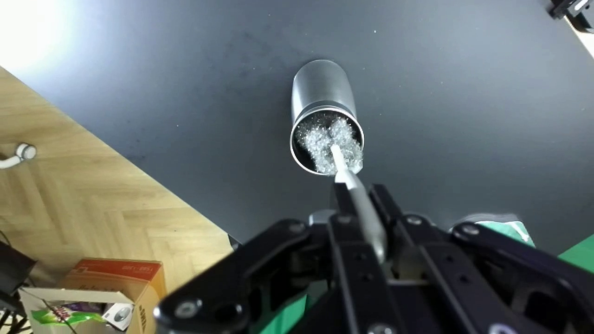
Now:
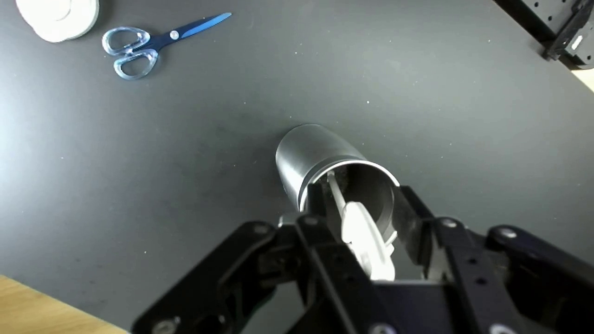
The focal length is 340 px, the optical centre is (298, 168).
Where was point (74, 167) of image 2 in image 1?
[131, 47]
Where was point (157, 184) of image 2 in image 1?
[191, 73]
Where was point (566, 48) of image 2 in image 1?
[569, 8]
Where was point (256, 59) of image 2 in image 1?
out of view
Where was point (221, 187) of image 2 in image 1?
[241, 85]
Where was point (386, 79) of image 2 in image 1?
[395, 13]
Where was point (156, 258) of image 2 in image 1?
[185, 132]
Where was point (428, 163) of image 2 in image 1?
[418, 97]
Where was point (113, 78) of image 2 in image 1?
out of view
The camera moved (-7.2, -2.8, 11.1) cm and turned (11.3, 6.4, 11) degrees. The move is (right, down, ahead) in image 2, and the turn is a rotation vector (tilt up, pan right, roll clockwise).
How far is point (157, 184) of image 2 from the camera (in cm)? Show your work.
In image 1: (191, 73)
Lens distortion: small
Without the rotation = (191, 73) rotated by (-11.3, -6.4, -11) degrees = (141, 165)
Disparity in y = 165 - 184 = -19 px
Pixels from centre = 165 - 168 = -3 px
Depth = (focal length * move down - pixels from centre * move ahead) / disparity = (340 * (-2.8) - (-3) * 11.1) / (-19) = (-952 - (-33.3)) / (-19) = -918.7 / (-19) = 48.4 cm
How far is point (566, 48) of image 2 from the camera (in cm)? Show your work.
In image 1: (569, 8)
Lens distortion: small
Without the rotation = (569, 8) rotated by (-11.3, -6.4, -11) degrees = (471, 54)
Disparity in x = 471 - 566 = -95 px
Pixels from centre = 471 - 298 = 173 px
Depth = (focal length * move right - pixels from centre * move ahead) / disparity = (340 * (-7.2) - 173 * 11.1) / (-95) = (-2448 - 1920.3) / (-95) = -4368.3 / (-95) = 46.0 cm
